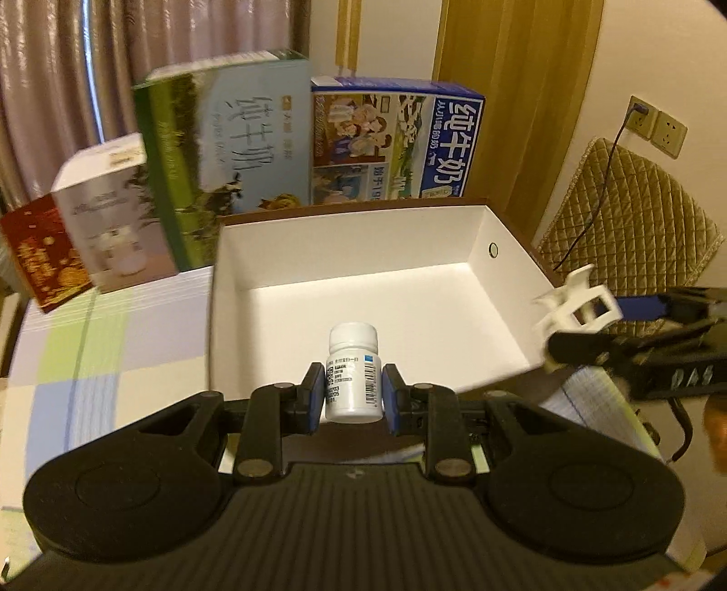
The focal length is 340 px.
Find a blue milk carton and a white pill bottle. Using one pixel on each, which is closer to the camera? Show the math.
Blue milk carton: pixel (395, 140), depth ≈ 46.6 cm
White pill bottle: pixel (352, 373), depth ≈ 13.3 cm
Depths: 13.3 < 46.6
Closer to the camera: white pill bottle
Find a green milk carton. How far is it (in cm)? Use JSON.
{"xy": [227, 154], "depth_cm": 35.7}
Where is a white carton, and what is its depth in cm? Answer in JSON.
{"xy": [114, 209], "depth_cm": 33.3}
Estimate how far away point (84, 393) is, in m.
0.294
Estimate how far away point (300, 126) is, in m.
0.371
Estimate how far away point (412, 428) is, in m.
0.097
